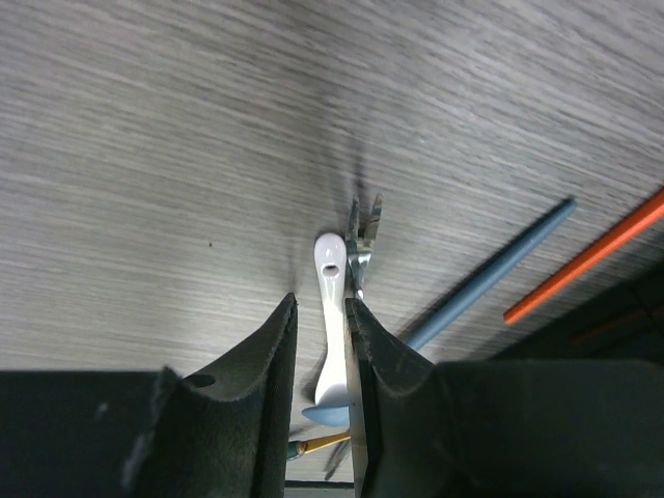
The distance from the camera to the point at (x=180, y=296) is 14.9 cm.
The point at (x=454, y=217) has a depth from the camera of 12.6 cm.
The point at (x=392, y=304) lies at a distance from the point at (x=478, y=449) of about 13.1 cm.
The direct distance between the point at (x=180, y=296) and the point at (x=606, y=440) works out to 14.1 cm.
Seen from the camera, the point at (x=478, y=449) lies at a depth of 3.1 cm.
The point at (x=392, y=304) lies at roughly 16.1 cm from the camera.
